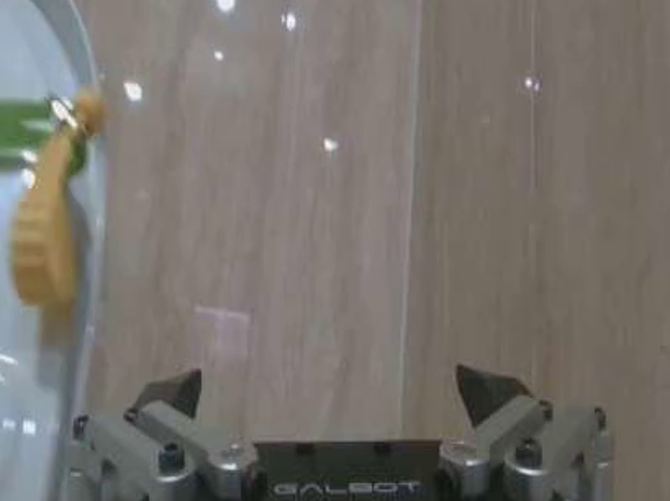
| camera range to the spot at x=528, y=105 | 42.0 centimetres. |
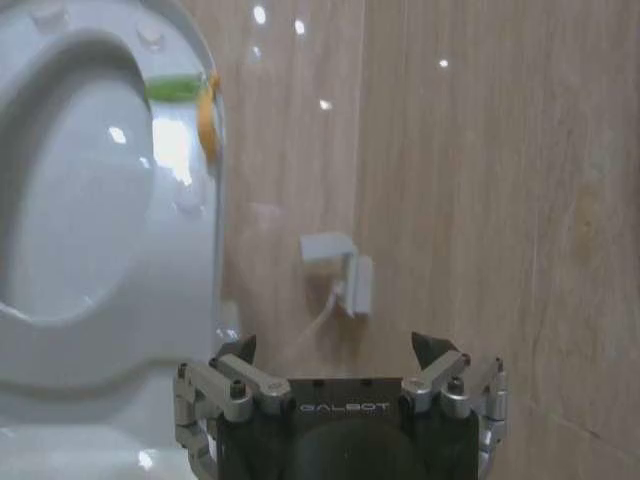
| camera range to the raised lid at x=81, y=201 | 43.4 centimetres. |
